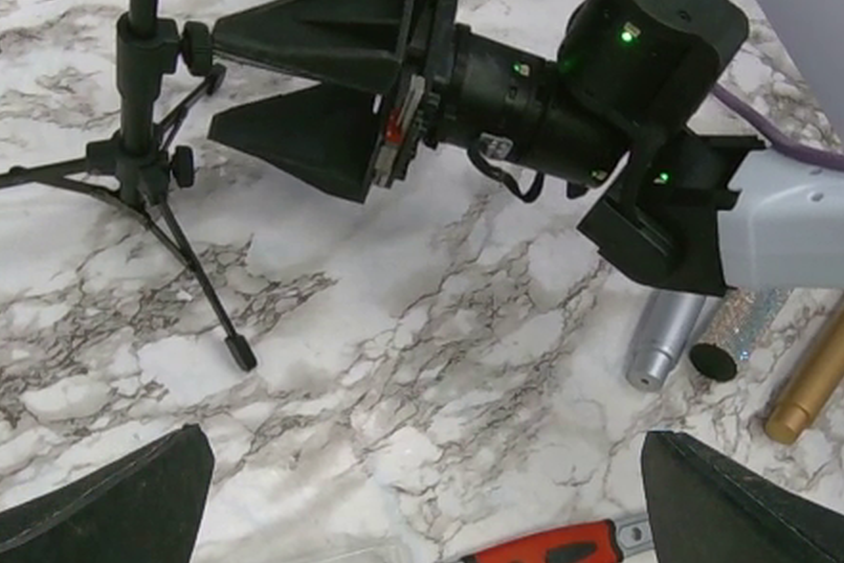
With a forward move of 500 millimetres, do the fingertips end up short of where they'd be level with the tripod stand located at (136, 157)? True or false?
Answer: false
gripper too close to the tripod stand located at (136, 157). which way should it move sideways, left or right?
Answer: right
